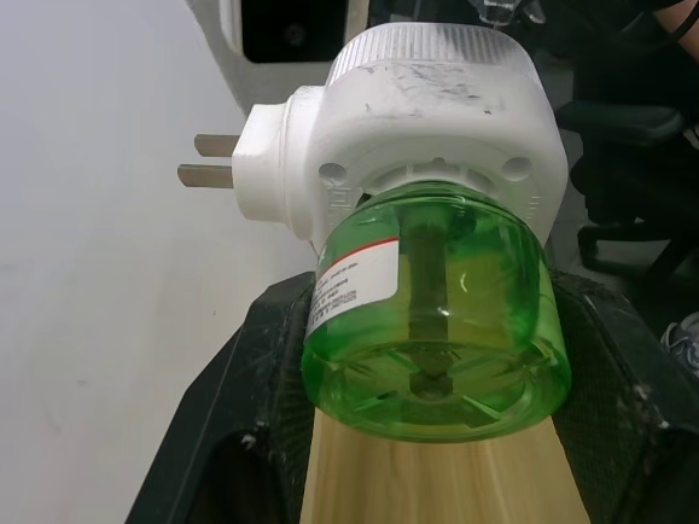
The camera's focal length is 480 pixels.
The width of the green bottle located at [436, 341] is 37 mm.
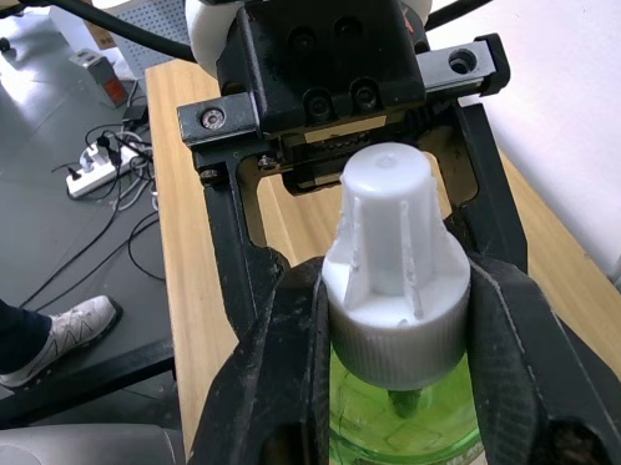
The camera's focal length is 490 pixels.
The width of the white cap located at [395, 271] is 25 mm.
